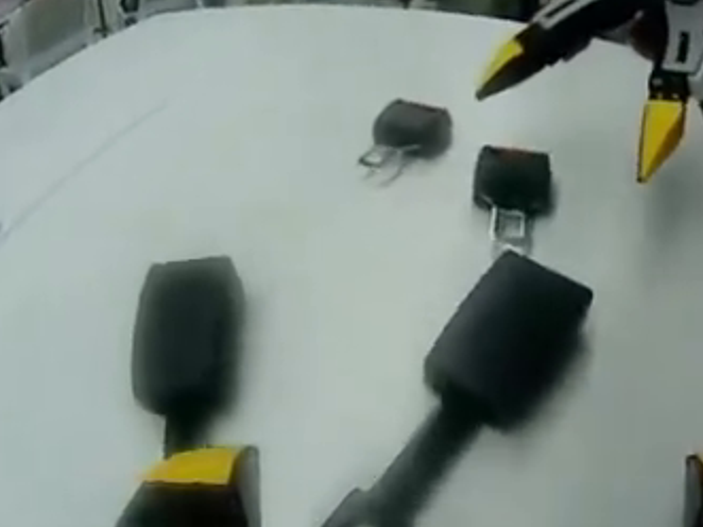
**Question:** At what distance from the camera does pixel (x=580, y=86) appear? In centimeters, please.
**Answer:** Roughly 43.0 cm from the viewpoint.

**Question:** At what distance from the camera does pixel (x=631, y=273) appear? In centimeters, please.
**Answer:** Roughly 23.0 cm from the viewpoint.

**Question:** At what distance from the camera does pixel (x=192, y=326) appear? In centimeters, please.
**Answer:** Roughly 20.4 cm from the viewpoint.

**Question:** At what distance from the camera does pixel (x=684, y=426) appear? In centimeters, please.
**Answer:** Roughly 15.8 cm from the viewpoint.

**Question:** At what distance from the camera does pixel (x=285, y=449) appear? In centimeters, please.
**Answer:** Roughly 18.5 cm from the viewpoint.

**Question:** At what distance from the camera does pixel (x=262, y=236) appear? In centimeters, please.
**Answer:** Roughly 28.5 cm from the viewpoint.

